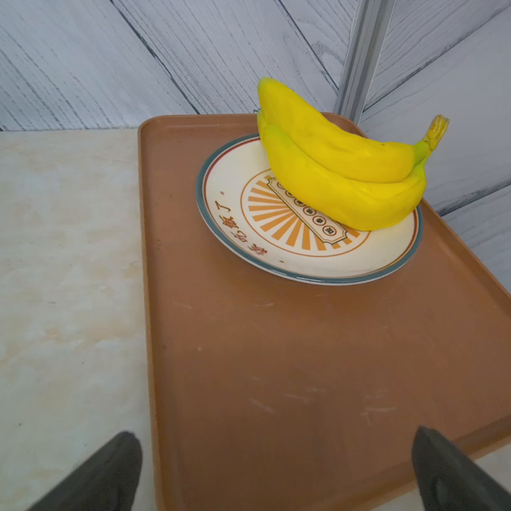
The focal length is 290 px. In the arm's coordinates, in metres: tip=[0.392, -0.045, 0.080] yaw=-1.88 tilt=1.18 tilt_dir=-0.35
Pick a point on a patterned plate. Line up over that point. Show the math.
Patterned plate: pixel (274, 248)
Where the gripper would land: (275, 465)
Gap right in the picture ≈ -0.005 m
Gap up in the picture ≈ 0.130 m
Picture right, in the arm's axes = (cos(yaw), sin(yaw)) = (cos(-1.88), sin(-1.88)) = (-0.304, -0.953)
Picture up, in the arm's axes = (-sin(yaw), cos(yaw)) = (0.953, -0.304)
Move = gap right × picture right + gap up × picture up = -0.005 × (-0.304, -0.953) + 0.130 × (0.953, -0.304) = (0.125, -0.035) m
New position = tip + move = (0.392, -0.045) + (0.125, -0.035) = (0.517, -0.080) m
Distance to move = √(0.125² + (-0.035)²) = 0.130 m
Already lined up (within 0.02 m)? 0.130 ≥ 0.02, so no
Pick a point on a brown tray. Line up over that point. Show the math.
Brown tray: pixel (317, 375)
Where the gripper would land: (275, 465)
Gap right in the picture ≈ 0.025 m
Gap up in the picture ≈ 0.044 m
Picture right, in the arm's axes = (cos(yaw), sin(yaw)) = (cos(-1.88), sin(-1.88)) = (-0.304, -0.953)
Picture up, in the arm's axes = (-sin(yaw), cos(yaw)) = (0.953, -0.304)
Move = gap right × picture right + gap up × picture up = 0.025 × (-0.304, -0.953) + 0.044 × (0.953, -0.304) = (0.034, -0.037) m
New position = tip + move = (0.392, -0.045) + (0.034, -0.037) = (0.426, -0.082) m
Distance to move = √(0.034² + (-0.037)²) = 0.050 m
Already lined up (within 0.02 m)? 0.050 ≥ 0.02, so no
